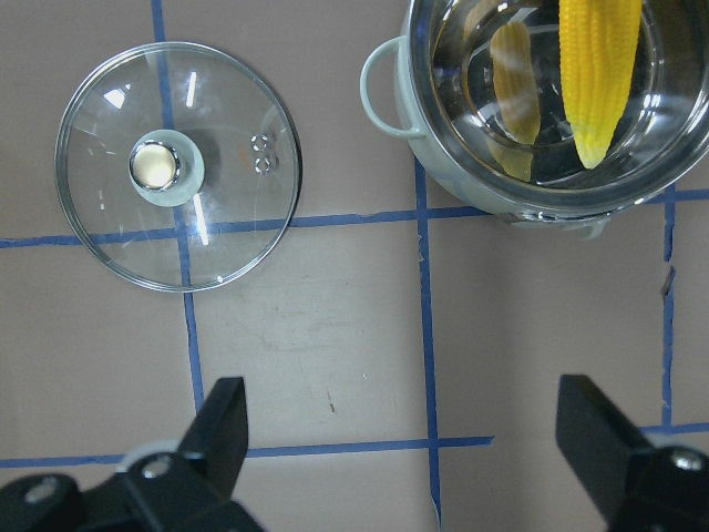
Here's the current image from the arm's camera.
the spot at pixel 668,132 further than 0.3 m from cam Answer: yes
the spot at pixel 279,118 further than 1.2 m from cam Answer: no
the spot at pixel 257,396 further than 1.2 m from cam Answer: no
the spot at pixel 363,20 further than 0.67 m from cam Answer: no
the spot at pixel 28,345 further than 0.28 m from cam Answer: yes
